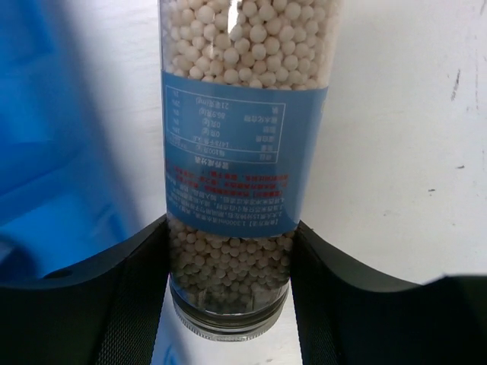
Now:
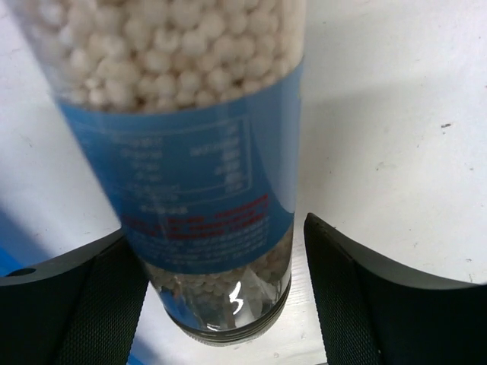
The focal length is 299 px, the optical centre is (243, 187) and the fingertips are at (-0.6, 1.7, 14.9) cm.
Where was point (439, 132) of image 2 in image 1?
[427, 194]
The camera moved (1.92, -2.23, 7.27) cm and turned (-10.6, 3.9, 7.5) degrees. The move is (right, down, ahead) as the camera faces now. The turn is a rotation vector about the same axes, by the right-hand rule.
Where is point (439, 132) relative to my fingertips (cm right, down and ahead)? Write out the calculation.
Same point in image 1: (427, 194)
Lens distortion: small
Corrected for the turn = (427, 194) rotated by (10.6, -3.9, -7.5) degrees = (399, 117)
Shift in x = 399 - 439 = -40 px
Pixels from centre = 399 - 243 = 156 px
Depth = (focal length × move right - pixels from centre × move ahead) / shift = (299 × 1.92 - 156 × 7.27) / (-40) = (574.08 - 1134.12) / (-40) = -560.04 / (-40) = 14.0 cm
Right of the camera = (x - centre x) × depth / focal length = (439 - 243) × 14.0 / 299 = 9.2 cm
Down from the camera = (y - centre y) × depth / focal length = (132 - 187) × 14.0 / 299 = -2.6 cm
From the fingertips = (right, down, depth) - fingertips = (9.2, -2.6, 14.0) - (-0.6, 1.7, 14.9) = (9.8, -4.3, -0.9) cm
Between the fingers? no
